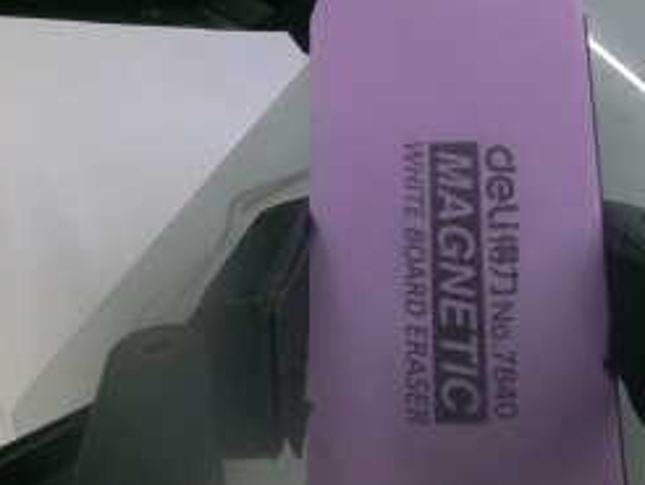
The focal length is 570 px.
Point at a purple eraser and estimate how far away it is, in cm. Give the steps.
Pixel: (462, 428)
Opposite edges: (315, 249), (601, 249)
Size in the image = 601 - 315 = 286 px
Physical size: about 4.2 cm
Depth = focal length * physical size / size in the image = 570 * 4.2 / 286 = 8.4 cm
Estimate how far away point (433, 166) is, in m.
0.085
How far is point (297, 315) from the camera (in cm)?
7.6
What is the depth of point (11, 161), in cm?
32.3
